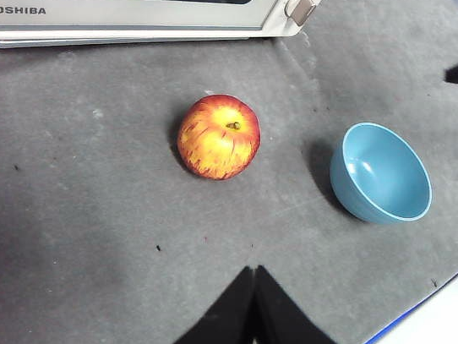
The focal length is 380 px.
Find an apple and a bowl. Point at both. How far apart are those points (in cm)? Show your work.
Apple: at (219, 132), depth ~ 32.6 cm
Bowl: at (380, 182), depth ~ 47.3 cm
Offset in the image plane ~ 19.0 cm
Depth offset = 47.3 - 32.6 = 14.7 cm
Straight-line distance = sqrt(offset in the image plane**2 + depth offset**2) = sqrt(19.0**2 + 14.7**2) = 24.0 cm
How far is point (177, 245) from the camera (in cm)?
32.9
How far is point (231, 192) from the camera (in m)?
0.38
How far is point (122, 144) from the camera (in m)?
0.35
